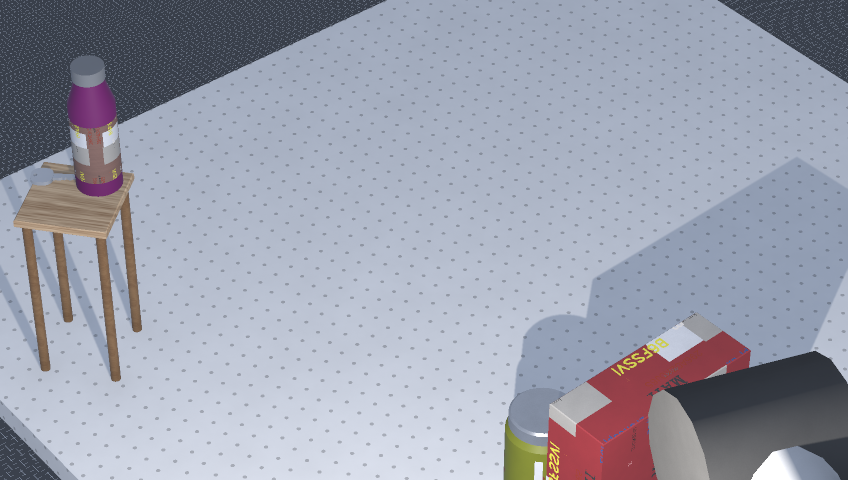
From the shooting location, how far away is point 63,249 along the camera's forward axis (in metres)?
2.375

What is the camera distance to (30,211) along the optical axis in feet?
7.435

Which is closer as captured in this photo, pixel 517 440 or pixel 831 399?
pixel 831 399

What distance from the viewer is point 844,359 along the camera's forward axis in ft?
7.850

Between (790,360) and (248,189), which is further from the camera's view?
(248,189)

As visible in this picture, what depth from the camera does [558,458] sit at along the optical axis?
206.3 centimetres

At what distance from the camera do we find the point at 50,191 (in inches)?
90.07

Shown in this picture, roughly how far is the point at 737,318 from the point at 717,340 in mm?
349

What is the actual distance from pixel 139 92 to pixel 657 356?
2261mm

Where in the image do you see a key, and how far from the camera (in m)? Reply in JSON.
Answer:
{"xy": [47, 176], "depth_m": 2.298}

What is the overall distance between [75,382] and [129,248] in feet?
0.452

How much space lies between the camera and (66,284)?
2.402 metres

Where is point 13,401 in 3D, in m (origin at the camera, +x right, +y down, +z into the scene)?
(-0.384, 0.151, 2.349)

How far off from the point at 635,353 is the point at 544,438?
108mm

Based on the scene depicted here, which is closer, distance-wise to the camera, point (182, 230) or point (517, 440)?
point (517, 440)

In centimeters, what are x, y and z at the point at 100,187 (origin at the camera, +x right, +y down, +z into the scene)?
(-29.3, -4.8, 227.5)

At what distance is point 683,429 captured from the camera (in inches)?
62.56

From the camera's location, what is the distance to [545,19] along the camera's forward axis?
2.818 meters
